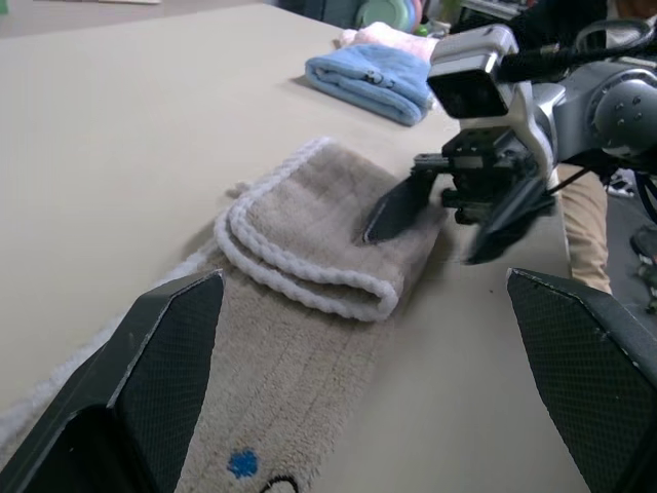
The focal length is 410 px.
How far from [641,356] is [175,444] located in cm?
7.7

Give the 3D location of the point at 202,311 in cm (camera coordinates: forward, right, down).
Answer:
(8.9, -2.8, 1.4)

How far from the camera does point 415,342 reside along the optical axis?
213 mm

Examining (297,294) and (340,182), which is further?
(340,182)

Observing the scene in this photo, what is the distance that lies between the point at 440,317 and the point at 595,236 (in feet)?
3.05

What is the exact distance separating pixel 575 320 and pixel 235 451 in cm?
12.8

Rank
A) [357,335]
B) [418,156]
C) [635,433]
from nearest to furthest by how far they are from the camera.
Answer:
1. [635,433]
2. [357,335]
3. [418,156]

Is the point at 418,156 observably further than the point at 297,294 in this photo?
Yes

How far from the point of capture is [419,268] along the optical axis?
26.0 centimetres

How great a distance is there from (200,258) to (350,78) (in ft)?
1.17

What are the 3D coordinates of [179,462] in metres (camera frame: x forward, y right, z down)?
(0.072, -0.027, 0.039)

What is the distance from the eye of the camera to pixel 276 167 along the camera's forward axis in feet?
1.07

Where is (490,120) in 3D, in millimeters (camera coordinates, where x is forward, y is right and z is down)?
(256, 102, -82)

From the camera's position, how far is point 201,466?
0.475 ft

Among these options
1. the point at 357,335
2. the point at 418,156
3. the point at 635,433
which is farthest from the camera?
the point at 418,156

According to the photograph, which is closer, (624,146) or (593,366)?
(593,366)

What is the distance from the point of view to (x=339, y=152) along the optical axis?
333 mm

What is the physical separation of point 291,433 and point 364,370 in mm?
48

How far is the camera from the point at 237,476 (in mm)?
146

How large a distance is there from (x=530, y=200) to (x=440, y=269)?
0.07 metres

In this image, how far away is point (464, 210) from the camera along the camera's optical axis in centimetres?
28.5

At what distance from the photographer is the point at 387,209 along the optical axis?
267 mm

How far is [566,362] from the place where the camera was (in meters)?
0.08
